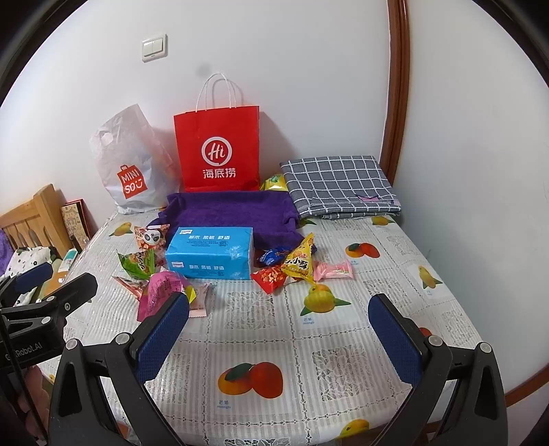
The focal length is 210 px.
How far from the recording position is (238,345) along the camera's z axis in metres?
0.263

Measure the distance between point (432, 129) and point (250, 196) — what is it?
0.592m

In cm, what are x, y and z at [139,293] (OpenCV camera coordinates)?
(-23.6, 10.1, 29.3)

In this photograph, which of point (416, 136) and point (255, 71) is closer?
point (255, 71)

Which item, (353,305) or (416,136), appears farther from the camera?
(416,136)

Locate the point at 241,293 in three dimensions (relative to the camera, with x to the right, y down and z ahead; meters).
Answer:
(-0.063, 0.101, 0.345)

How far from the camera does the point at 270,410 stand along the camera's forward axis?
0.621ft

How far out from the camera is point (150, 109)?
502 mm

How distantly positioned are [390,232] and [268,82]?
0.556 metres

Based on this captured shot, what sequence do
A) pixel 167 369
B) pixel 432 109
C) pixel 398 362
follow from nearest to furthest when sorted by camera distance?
pixel 398 362 < pixel 167 369 < pixel 432 109

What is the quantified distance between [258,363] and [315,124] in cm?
66.1

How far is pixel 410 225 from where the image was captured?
0.634m

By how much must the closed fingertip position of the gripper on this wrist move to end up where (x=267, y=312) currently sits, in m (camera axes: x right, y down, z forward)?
(-0.019, 0.086, 0.184)

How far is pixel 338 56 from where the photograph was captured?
1.555ft

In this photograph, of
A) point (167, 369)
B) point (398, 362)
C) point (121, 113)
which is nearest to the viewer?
point (398, 362)

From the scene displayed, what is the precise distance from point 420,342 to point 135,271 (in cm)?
40.9

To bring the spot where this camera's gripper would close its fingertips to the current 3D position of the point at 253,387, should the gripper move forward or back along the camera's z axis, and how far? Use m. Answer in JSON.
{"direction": "forward", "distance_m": 0.085}

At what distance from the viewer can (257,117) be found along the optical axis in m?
0.492

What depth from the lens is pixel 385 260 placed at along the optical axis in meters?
0.411

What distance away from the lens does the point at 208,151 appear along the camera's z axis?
51.9cm

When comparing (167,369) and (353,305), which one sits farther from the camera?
(353,305)

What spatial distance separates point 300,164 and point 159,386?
0.650 meters

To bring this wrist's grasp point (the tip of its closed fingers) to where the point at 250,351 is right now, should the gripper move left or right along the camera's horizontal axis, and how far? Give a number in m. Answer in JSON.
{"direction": "left", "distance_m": 0.039}

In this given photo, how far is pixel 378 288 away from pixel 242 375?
0.273 metres

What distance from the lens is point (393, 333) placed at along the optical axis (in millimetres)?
76

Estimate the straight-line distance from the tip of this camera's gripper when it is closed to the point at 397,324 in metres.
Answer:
0.074

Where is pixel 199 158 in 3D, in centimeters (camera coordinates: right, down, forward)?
(-21.9, -20.6, 53.0)
